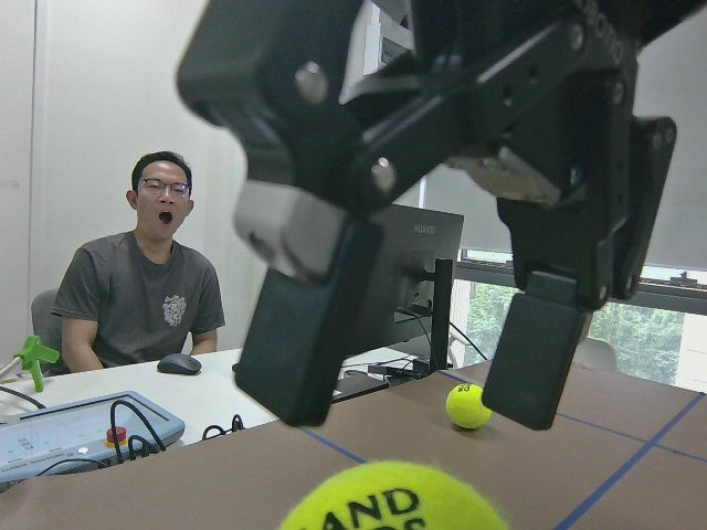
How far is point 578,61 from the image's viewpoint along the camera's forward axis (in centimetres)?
11.7

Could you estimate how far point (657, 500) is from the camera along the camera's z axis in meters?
0.615

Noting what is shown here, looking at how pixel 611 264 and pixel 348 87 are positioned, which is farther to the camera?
pixel 611 264

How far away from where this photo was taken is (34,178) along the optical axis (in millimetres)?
2029

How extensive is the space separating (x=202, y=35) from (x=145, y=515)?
53.4 cm

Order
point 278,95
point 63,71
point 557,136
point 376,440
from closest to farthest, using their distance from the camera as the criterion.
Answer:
point 278,95 → point 557,136 → point 376,440 → point 63,71

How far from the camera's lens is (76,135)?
2.112 m

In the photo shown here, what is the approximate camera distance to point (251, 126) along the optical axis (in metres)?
0.086

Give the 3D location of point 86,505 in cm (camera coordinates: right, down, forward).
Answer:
(-26.8, 24.0, 51.3)

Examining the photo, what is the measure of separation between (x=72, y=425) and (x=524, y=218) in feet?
3.008

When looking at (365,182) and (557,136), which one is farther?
(557,136)

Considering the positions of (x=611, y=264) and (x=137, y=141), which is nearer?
(x=611, y=264)

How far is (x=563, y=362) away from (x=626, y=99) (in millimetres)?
79

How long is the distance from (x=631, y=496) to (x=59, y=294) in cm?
145.9

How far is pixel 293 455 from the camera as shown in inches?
25.92

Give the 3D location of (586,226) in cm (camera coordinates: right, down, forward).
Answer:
(6.6, -1.1, 14.6)

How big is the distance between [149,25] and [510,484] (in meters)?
2.357

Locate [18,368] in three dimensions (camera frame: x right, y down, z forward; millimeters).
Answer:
(-669, 202, 1020)

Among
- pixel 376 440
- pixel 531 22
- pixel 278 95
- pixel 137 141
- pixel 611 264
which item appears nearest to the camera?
pixel 278 95

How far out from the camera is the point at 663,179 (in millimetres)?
162

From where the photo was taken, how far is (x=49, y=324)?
1486 mm

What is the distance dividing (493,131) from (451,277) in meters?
1.090

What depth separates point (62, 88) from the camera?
2.057m
